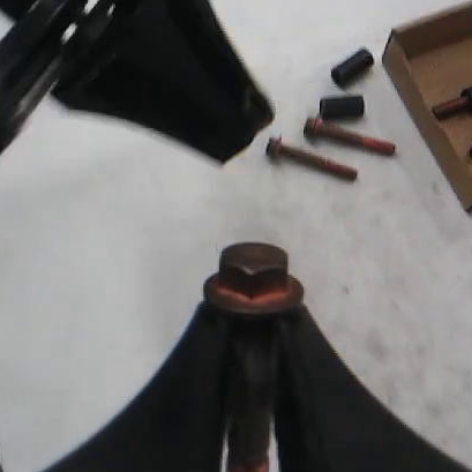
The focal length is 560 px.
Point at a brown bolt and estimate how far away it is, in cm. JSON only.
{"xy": [316, 129], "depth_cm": 44.4}
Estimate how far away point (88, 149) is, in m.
0.446
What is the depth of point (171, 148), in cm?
44.9
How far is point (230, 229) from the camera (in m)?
0.425
